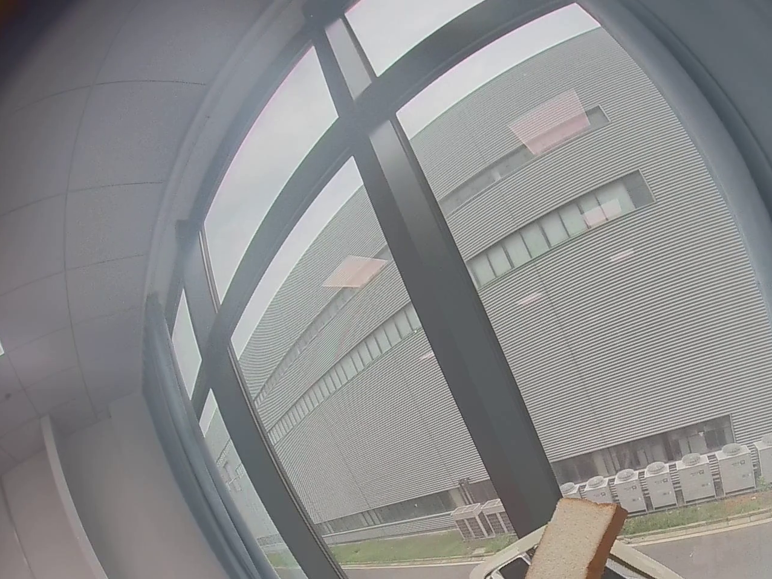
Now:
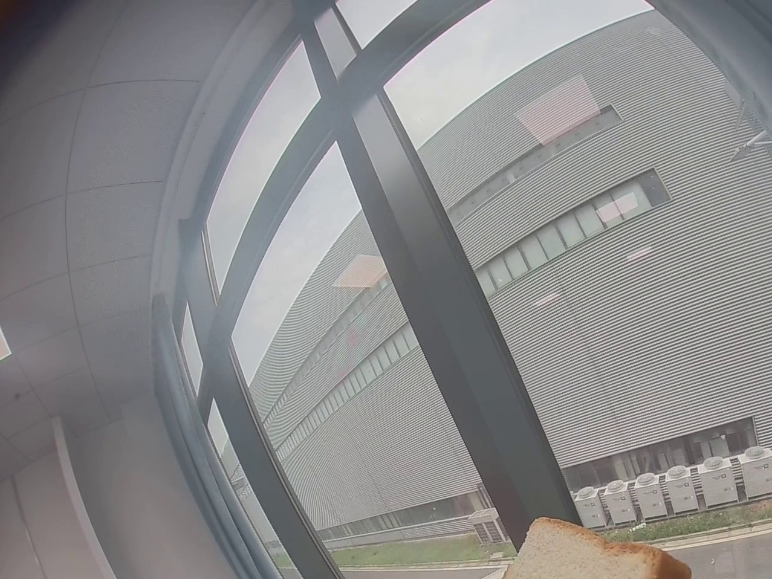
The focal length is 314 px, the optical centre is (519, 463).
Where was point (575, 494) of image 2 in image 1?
[560, 488]
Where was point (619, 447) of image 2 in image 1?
[600, 443]
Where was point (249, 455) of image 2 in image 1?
[251, 454]
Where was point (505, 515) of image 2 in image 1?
[509, 504]
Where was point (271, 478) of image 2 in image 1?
[272, 476]
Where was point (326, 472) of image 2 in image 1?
[332, 470]
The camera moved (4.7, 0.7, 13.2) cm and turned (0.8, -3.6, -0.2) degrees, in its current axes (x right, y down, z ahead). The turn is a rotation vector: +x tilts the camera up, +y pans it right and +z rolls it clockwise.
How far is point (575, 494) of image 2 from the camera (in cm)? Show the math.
Match in image 1: (560, 488)
Lens distortion: small
With the camera's turn undone = (560, 488) rotated by (-0.8, 3.6, 0.2) degrees = (580, 493)
Parallax in x = 580 - 575 = 5 px, too small to triangulate
Depth: about 63.4 cm
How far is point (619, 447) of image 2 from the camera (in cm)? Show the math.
Match in image 1: (600, 443)
Lens distortion: small
With the camera's turn undone = (600, 443) rotated by (-0.8, 3.6, 0.2) degrees = (621, 447)
Parallax in x = 621 - 619 = 2 px, too small to triangulate
Depth: about 57.4 cm
